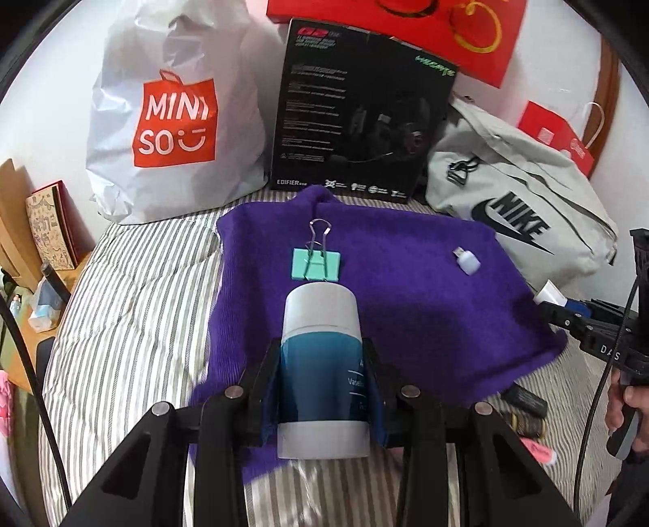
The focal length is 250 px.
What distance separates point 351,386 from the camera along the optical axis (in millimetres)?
86

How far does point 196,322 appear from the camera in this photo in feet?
0.609

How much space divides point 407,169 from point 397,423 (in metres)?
0.334

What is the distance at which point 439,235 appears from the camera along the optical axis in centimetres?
28.6

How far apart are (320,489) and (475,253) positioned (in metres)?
0.321

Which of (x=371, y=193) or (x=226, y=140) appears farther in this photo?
(x=371, y=193)

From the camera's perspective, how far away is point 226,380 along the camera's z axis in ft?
0.400

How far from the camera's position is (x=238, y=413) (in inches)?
2.70

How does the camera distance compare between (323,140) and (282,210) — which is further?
(323,140)

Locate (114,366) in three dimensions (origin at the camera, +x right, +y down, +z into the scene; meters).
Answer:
(-0.168, 0.069, 0.142)

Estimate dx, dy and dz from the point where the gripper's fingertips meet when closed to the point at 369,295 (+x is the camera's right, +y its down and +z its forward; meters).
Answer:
(0.044, -0.022, 0.093)

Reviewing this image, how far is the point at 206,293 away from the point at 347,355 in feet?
0.524

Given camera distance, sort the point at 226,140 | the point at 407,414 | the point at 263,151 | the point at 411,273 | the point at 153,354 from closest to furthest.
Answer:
1. the point at 407,414
2. the point at 153,354
3. the point at 226,140
4. the point at 411,273
5. the point at 263,151

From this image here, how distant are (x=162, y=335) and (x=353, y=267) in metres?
0.186

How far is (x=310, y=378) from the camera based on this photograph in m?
0.086

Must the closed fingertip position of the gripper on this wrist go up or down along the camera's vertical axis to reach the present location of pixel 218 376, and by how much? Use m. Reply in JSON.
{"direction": "down", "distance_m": 0.018}

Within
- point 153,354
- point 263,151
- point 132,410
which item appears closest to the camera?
point 132,410

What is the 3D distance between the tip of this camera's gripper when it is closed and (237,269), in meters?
0.095

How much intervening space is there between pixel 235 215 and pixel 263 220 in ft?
0.092

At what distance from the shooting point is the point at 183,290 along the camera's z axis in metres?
0.202

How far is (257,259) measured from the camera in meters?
0.217

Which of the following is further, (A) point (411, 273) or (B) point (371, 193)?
(B) point (371, 193)

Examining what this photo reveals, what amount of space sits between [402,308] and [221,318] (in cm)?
15.7

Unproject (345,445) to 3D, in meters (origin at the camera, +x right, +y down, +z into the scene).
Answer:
(0.008, 0.056, 0.073)

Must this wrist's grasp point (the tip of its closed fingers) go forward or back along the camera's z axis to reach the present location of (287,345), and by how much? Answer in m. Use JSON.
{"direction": "back", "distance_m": 0.033}

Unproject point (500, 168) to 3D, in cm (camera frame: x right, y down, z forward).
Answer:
(26.5, -16.8, 27.0)

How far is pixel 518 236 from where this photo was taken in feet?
0.890
